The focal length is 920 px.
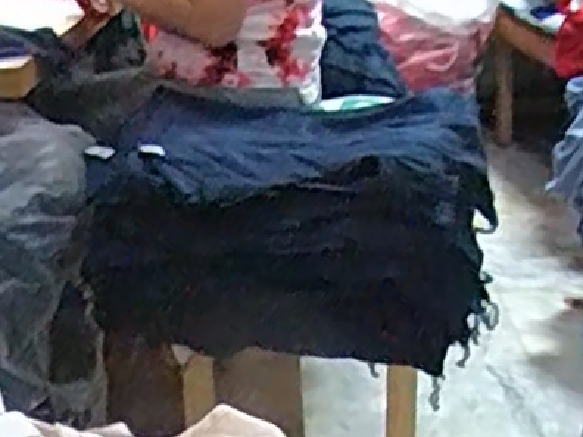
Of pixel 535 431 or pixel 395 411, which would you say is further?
pixel 535 431

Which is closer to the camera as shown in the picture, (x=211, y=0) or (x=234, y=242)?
(x=234, y=242)

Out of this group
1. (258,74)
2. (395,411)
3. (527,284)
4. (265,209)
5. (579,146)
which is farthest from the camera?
(527,284)

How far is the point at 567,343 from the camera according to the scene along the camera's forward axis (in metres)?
2.08

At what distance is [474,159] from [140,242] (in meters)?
0.46

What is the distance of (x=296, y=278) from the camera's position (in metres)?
1.15

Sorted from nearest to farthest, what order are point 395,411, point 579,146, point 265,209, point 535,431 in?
point 265,209, point 395,411, point 535,431, point 579,146

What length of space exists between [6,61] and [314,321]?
56.5 centimetres

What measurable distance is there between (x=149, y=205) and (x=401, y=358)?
0.38 m

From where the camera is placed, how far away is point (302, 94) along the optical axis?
5.146 ft

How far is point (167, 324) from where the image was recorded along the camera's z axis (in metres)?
1.22

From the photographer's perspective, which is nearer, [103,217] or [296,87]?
[103,217]

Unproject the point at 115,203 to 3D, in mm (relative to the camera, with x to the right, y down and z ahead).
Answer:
(-223, -19, 1185)

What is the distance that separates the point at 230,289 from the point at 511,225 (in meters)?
1.90

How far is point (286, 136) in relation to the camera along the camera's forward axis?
51.90 inches

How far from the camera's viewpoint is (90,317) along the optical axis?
48.78 inches

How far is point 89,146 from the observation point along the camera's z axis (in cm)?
129.4

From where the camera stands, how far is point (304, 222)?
1127 millimetres

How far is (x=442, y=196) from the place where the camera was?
1.14m

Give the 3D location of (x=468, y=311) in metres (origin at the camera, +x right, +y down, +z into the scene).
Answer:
(0.239, 0.125, 1.224)

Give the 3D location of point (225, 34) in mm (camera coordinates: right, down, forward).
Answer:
(-103, -290, 1453)

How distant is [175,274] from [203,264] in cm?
4.0

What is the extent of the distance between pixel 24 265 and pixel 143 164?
0.19 metres
